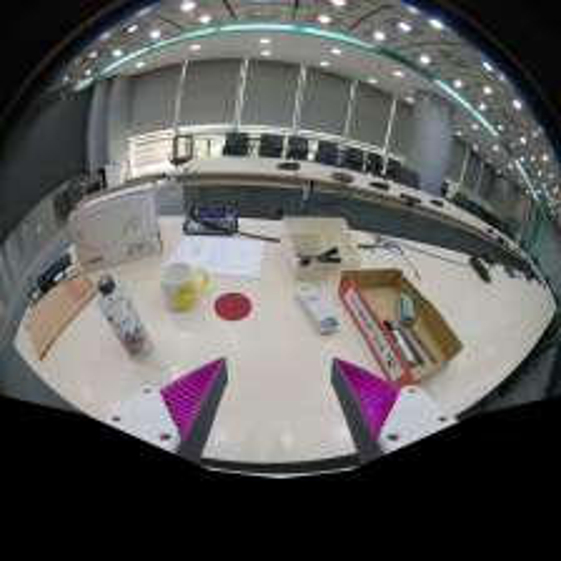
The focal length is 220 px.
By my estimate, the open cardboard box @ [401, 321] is 20.2 inches from the camera.
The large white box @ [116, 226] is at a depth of 19.6 inches.
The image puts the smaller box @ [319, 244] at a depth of 26.5 inches.
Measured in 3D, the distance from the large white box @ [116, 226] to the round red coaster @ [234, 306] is 17.4 inches.
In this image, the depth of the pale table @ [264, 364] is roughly 16.1 inches.
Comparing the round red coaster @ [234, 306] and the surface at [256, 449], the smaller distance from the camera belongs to the surface at [256, 449].
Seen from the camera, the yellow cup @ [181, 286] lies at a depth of 17.3 inches.
